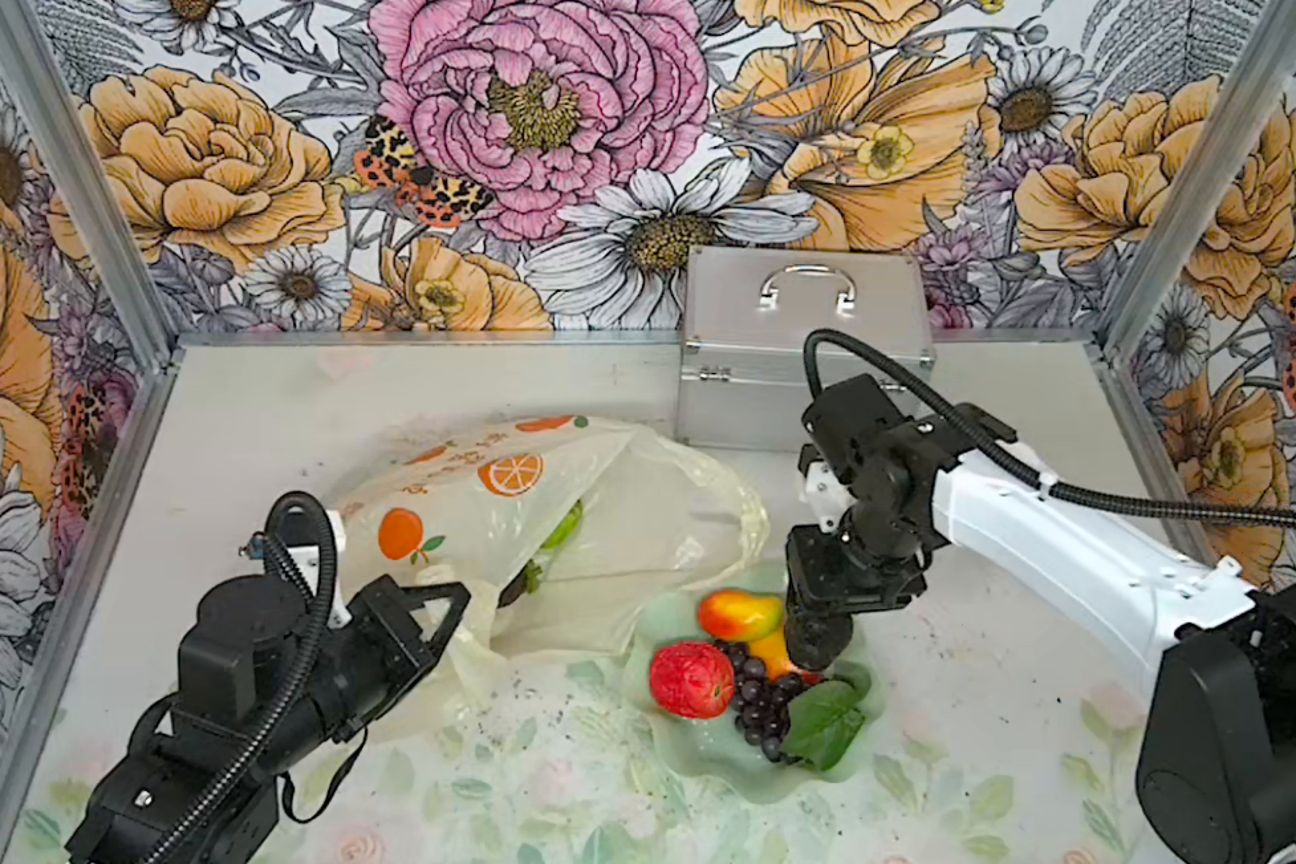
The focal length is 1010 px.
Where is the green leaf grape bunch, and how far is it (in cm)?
(809, 722), 83.9 cm
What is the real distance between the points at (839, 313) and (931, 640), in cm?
34.5
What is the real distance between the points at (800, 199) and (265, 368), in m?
0.669
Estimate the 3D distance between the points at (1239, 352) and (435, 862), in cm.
95.2
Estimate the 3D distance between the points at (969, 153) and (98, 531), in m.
1.044
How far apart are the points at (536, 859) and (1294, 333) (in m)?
0.865
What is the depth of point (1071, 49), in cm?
100.9
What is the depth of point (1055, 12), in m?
0.972
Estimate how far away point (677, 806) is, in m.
0.876
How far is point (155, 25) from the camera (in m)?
0.983
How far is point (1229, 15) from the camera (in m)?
0.981
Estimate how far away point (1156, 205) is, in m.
1.150
